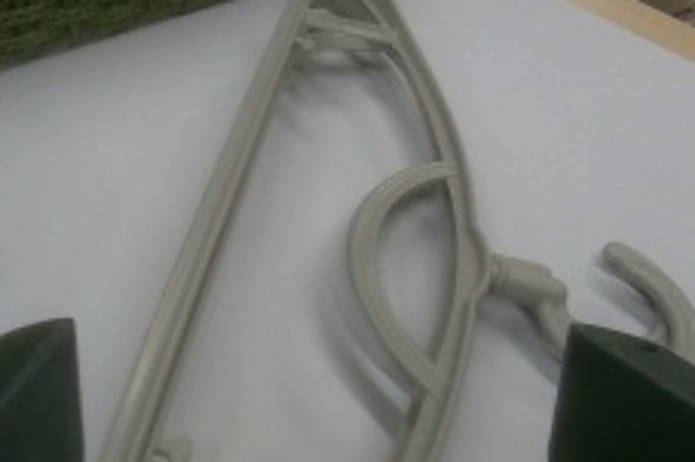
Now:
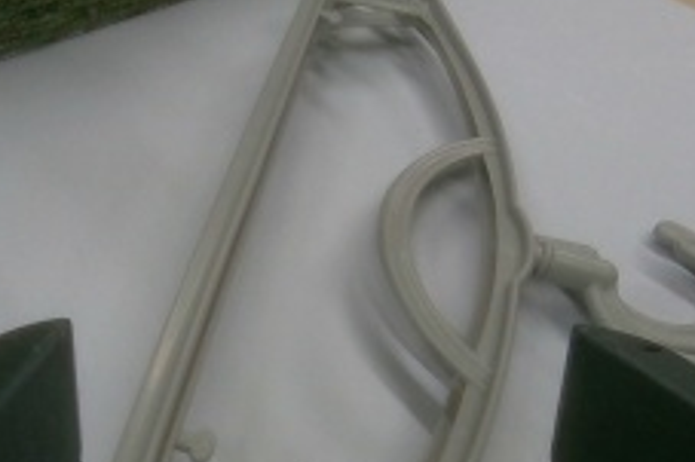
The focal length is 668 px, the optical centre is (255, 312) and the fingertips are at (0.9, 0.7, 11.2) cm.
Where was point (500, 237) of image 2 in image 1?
[460, 255]
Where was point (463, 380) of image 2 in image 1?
[423, 391]
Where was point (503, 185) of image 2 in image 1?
[464, 206]
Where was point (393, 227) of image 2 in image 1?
[361, 245]
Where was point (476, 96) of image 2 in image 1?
[440, 120]
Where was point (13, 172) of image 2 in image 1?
out of view
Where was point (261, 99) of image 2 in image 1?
[237, 120]
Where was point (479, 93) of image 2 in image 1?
[443, 118]
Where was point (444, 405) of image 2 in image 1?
[405, 414]
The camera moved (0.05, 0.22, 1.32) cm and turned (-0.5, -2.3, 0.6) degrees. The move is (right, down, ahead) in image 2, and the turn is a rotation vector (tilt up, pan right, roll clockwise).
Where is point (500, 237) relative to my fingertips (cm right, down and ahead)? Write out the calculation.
Match in image 1: (460, 255)
Lens distortion: small, but there's too little parallax to triangulate reliably
Depth ≈ 23.2 cm
Right of the camera = (x - centre x) × depth / focal length = (500 - 255) × 23.2 / 668 = 8.5 cm
Down from the camera = (y - centre y) × depth / focal length = (237 - 312) × 23.2 / 668 = -2.6 cm
From the fingertips = (right, down, depth) - fingertips = (8.5, -2.6, 23.2) - (0.9, 0.7, 11.2) = (7.6, -3.3, 12.0) cm
Between the fingers? no
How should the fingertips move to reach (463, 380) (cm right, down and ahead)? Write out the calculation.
Match in image 1: (423, 391)
Lens distortion: small
Corrected for the turn = (423, 391) rotated by (0.5, 2.3, -0.6) degrees = (452, 384)
Disparity in x = 452 - 463 = -11 px
Pixels from centre = 452 - 255 = 197 px
Depth = (focal length × move right - pixels from centre × move ahead) / disparity = (668 × 0.05 - 197 × 1.32) / (-11) = (33.4 - 260.04) / (-11) = -226.64 / (-11) = 20.6 cm
Right of the camera = (x - centre x) × depth / focal length = (463 - 255) × 20.6 / 668 = 6.4 cm
Down from the camera = (y - centre y) × depth / focal length = (380 - 312) × 20.6 / 668 = 2.1 cm
From the fingertips = (right, down, depth) - fingertips = (6.4, 2.1, 20.6) - (0.9, 0.7, 11.2) = (5.5, 1.4, 9.4) cm
Between the fingers? no
